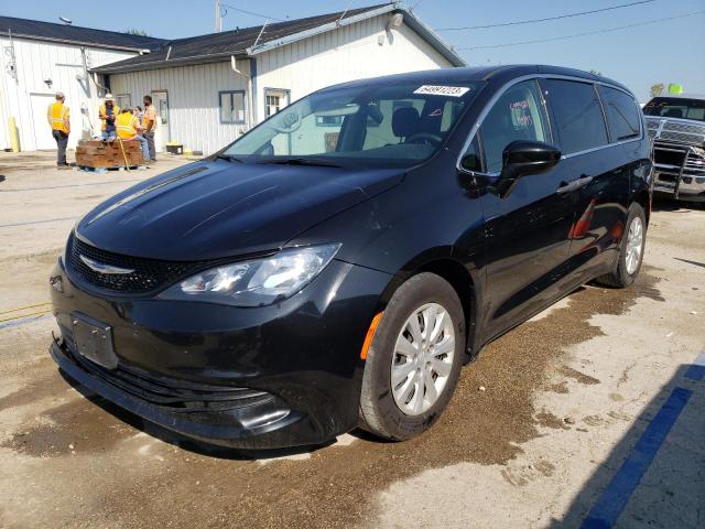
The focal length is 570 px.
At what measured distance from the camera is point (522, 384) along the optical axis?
3.38 metres

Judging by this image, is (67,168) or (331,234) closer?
(331,234)

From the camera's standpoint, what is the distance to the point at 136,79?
2170 centimetres

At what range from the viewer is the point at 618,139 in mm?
4559

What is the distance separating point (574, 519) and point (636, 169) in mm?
3412

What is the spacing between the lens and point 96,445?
2719mm

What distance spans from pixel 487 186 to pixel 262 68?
15.8 meters

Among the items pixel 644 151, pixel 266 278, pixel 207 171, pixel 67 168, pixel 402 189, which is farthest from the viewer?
pixel 67 168

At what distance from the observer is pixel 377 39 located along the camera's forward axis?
20422 mm

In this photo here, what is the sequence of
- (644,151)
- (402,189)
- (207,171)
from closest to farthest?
(402,189) < (207,171) < (644,151)

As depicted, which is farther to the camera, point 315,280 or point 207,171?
point 207,171

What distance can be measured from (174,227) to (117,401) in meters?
0.78

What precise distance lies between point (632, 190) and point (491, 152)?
2.20 metres

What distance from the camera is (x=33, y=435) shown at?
280 centimetres

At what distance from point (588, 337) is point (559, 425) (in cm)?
138

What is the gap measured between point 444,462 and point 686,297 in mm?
3648

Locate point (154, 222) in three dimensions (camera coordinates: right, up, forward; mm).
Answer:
(-887, 190, 2572)

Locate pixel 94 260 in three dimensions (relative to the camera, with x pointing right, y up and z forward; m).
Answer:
(-1.15, 0.02, 2.54)

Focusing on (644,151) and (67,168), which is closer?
(644,151)

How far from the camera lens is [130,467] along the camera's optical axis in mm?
2553

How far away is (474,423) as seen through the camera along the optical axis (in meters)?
2.93

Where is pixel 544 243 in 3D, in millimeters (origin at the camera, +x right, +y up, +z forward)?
(1155, 129, 3443)

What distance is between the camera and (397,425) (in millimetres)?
2584
